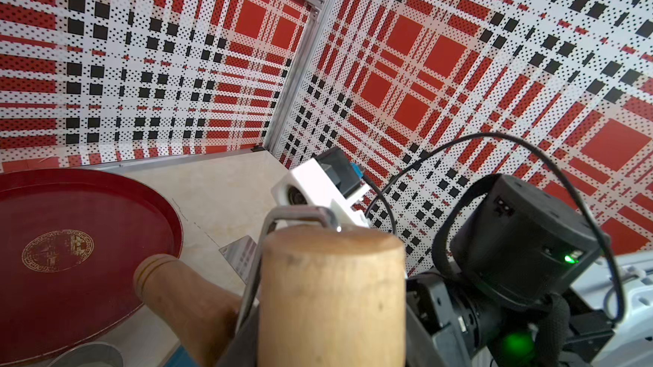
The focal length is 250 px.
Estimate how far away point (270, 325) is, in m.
0.062
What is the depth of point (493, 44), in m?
0.560
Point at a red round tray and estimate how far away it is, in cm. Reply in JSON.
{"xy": [61, 230], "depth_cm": 38.0}
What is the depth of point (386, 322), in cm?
6.3
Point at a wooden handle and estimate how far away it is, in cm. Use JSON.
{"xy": [332, 326], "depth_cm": 5.8}
